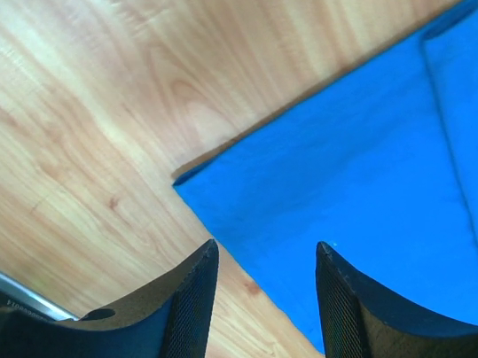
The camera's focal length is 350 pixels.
- Along the approach direction, how far must the gripper still advance to reach the blue cloth at x=409, y=167 in cm? Answer in a sentence.
- Ignoring sideways offset, the blue cloth at x=409, y=167 is ahead of the fingertips along the tool axis by 10.3 centimetres.
- What's the sideways correction so the jaws line up with the blue cloth at x=409, y=167 in cm? Answer in a sentence.
- The off-center distance of the blue cloth at x=409, y=167 from the gripper centerline is 10.3 centimetres right.
